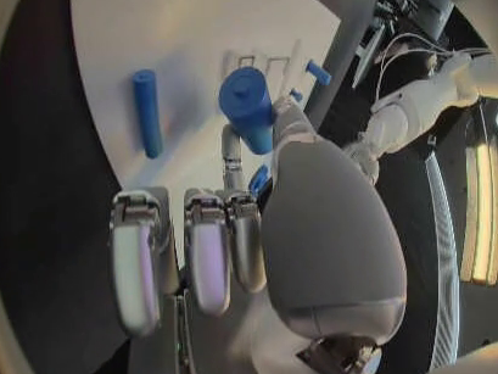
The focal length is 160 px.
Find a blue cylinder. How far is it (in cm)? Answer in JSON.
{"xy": [144, 81], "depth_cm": 7.2}
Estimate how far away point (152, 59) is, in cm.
8.1
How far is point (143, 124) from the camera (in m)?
0.09
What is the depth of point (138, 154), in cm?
10.7
